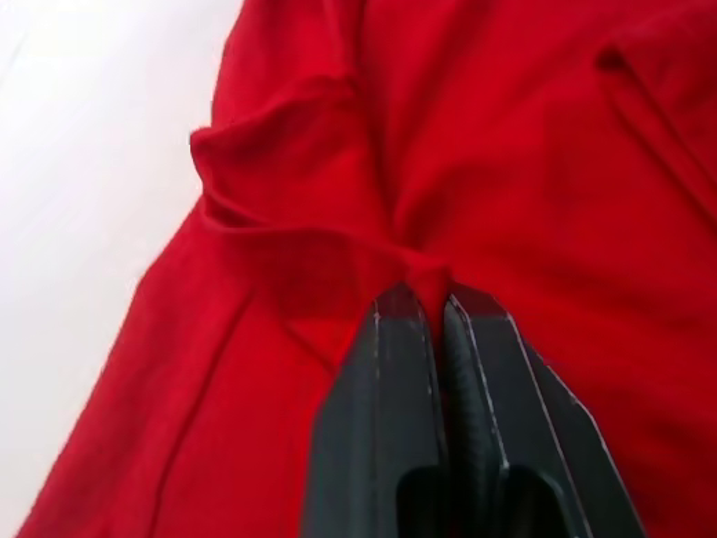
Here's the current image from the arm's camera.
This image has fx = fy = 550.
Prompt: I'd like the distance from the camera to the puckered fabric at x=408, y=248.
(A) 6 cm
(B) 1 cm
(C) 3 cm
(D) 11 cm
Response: (D)

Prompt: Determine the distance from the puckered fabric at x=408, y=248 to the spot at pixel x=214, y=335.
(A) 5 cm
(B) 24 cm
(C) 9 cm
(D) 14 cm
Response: (A)

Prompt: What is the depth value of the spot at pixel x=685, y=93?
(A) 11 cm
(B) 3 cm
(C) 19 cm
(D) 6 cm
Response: (A)

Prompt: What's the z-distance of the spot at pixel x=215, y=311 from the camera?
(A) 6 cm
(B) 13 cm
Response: (B)

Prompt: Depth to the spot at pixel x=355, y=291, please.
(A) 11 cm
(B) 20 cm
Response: (A)

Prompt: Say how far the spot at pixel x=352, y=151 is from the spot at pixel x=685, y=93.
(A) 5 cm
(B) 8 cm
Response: (B)

